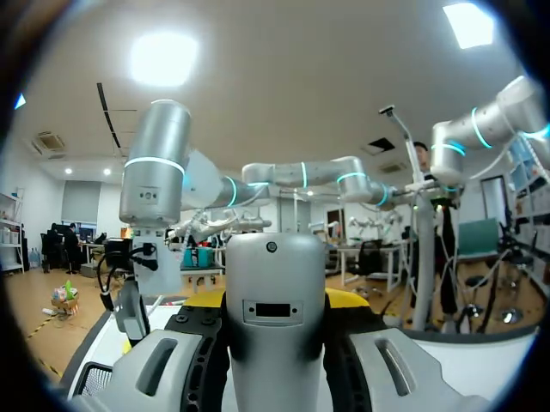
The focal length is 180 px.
Q: Depth to pixel 219,103, please. (Unit: metres) Number only.
A: 1.93
Q: Depth to pixel 348,152, please. (Unit: metres) Number only.
A: 3.30
Q: Depth to pixel 142,148, please. (Unit: metres) Number only.
A: 0.18
